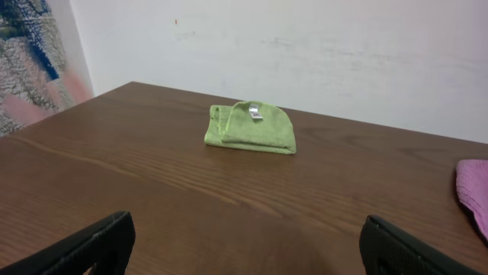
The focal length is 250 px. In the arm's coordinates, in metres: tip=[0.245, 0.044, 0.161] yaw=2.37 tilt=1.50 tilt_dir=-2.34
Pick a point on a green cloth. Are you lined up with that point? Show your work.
Green cloth: at (238, 132)
Going straight down, the gripper lands: below the image
Offset right in the image ~ -0.007 m
Offset up in the image ~ 0.332 m
Image right, in the arm's axes = (cos(yaw), sin(yaw)) = (cos(2.37), sin(2.37)) = (-0.717, 0.697)
Image up, in the arm's axes = (-sin(yaw), cos(yaw)) = (-0.697, -0.717)
Move = offset right * image right + offset up * image up = -0.007 * (-0.717, 0.697) + 0.332 * (-0.697, -0.717) = (-0.226, -0.243) m
New position = tip + move = (0.245, 0.044) + (-0.226, -0.243) = (0.019, -0.199) m
Distance to move = sqrt((-0.226)**2 + (-0.243)**2) = 0.332 m
Lined up (within 0.02 m)? 0.332 >= 0.02, so no
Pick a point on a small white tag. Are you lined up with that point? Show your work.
Small white tag: at (253, 107)
Going straight down, the gripper lands: below the image
Offset right in the image ~ 0.021 m
Offset up in the image ~ 0.397 m
Image right, in the arm's axes = (cos(yaw), sin(yaw)) = (cos(2.37), sin(2.37)) = (-0.717, 0.697)
Image up, in the arm's axes = (-sin(yaw), cos(yaw)) = (-0.697, -0.717)
Move = offset right * image right + offset up * image up = 0.021 * (-0.717, 0.697) + 0.397 * (-0.697, -0.717) = (-0.292, -0.270) m
New position = tip + move = (0.245, 0.044) + (-0.292, -0.270) = (-0.047, -0.226) m
Distance to move = sqrt((-0.292)**2 + (-0.270)**2) = 0.398 m
Lined up (within 0.02 m)? 0.398 >= 0.02, so no
